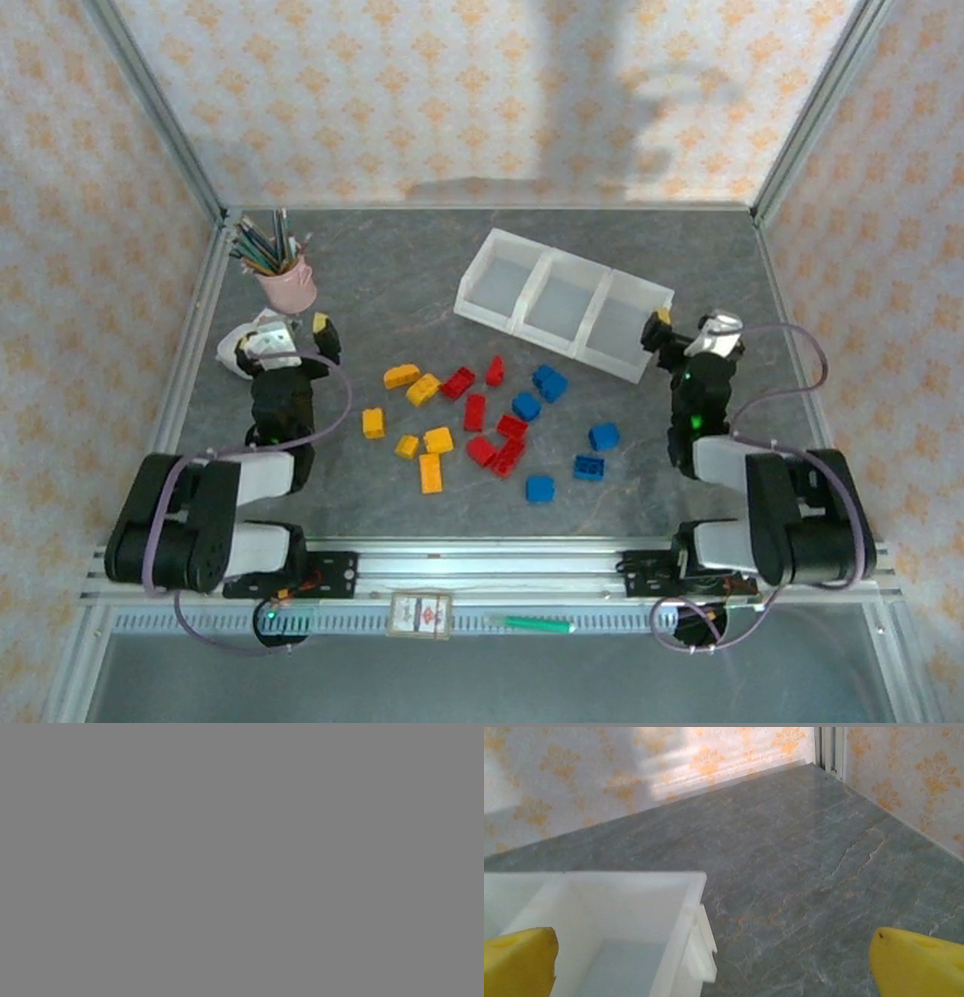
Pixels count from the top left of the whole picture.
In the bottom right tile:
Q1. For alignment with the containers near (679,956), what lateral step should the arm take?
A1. Close to 1.9 centimeters to the left.

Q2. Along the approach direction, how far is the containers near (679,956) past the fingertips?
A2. Roughly 5.0 centimeters ahead of the tips.

